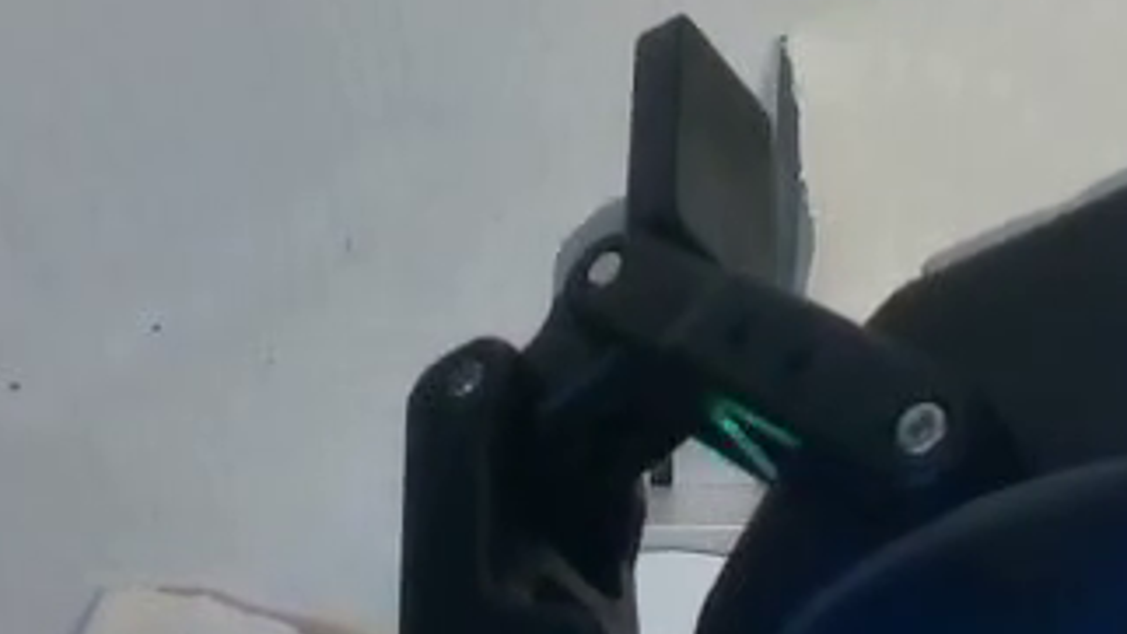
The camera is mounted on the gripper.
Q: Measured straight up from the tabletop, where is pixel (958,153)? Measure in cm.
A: Approximately 0.0cm.
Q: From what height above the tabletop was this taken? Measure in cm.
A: Approximately 51.1cm.
